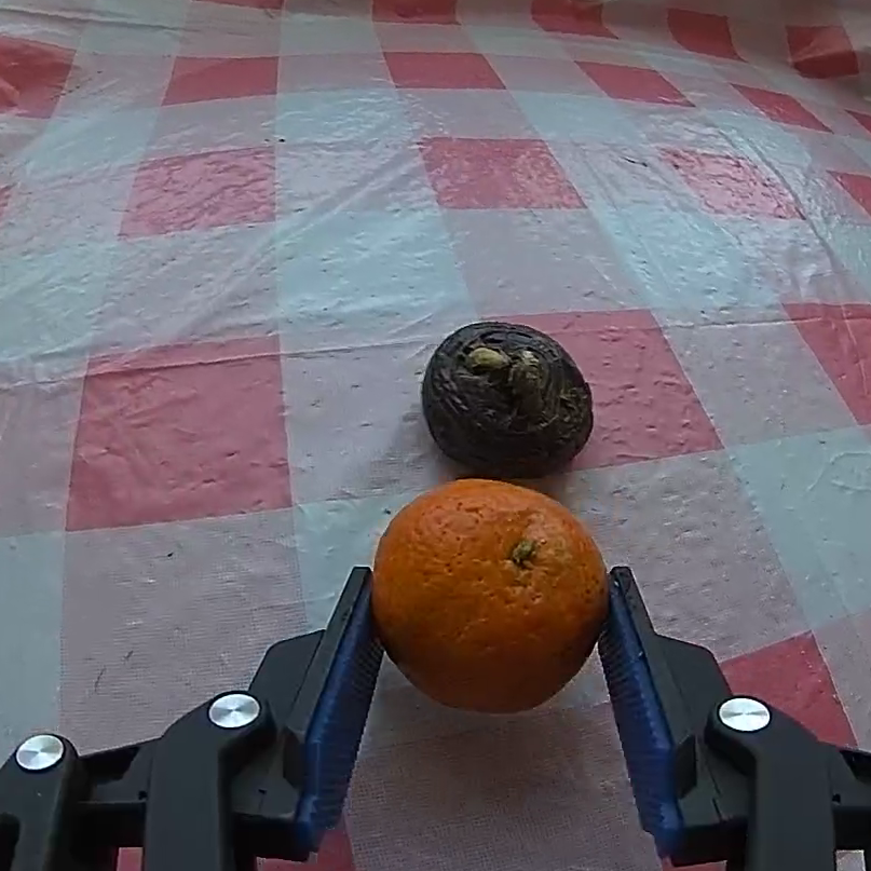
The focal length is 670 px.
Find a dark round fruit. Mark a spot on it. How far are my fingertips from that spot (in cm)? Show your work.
Where the fingertips would meet: at (493, 597), depth ≈ 13.1 cm
Dark round fruit: at (504, 396), depth ≈ 14.9 cm
Forward = object depth - fingertip depth = 14.9 - 13.1 = 1.8 cm
Right of the fingertips ≈ 0.3 cm
Down from the fingertips ≈ -4.1 cm
Straight-line distance = √(forward² + right² + down²) = √(1.8² + 0.3² + (-4.1)²) = 4.5 cm
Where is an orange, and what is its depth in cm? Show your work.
Position in the image: (487, 576)
Edge pixels: (372, 581), (606, 610)
Size in pixels = √((606 - 372)² + (610 - 581)²) = 236 px
Real size ≈ 3.8 cm
Distance from the camera = focal length × real size / size in pixels = 670 × 3.8 / 236 = 10.8 cm
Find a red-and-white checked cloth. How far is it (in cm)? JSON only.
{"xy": [72, 182], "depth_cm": 21.1}
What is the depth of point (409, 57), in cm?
31.7
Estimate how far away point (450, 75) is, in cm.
30.7
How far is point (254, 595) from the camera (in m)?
0.131
